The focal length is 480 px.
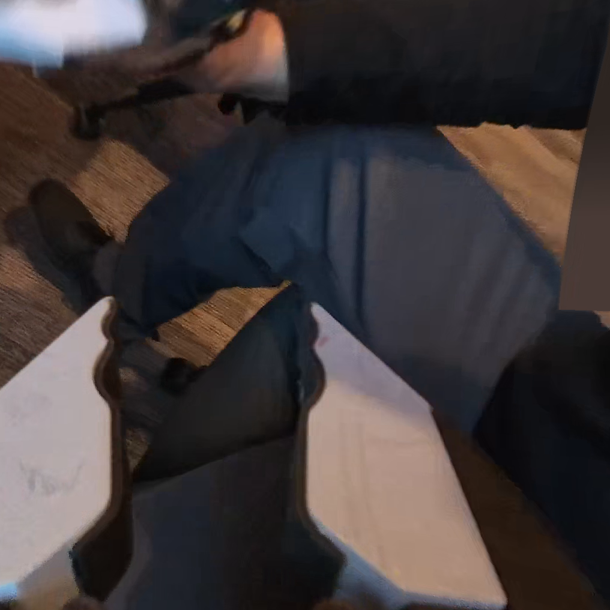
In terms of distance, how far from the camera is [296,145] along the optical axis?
0.402m

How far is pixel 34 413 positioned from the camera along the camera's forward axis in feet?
0.265

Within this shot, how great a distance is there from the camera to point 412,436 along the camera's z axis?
9.0cm

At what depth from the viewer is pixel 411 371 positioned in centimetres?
32.0

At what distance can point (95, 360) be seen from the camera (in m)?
0.097

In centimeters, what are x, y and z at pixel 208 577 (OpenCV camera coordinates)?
(-3.4, 9.7, 15.9)

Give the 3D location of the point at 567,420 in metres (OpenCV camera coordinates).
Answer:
(0.111, 0.052, 0.233)

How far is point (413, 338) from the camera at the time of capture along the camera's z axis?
332mm

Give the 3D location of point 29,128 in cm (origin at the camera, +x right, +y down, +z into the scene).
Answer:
(-52.6, -33.7, 87.4)

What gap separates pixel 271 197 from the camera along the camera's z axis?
15.60 inches

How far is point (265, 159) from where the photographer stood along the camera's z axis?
1.363 feet

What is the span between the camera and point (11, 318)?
0.697m
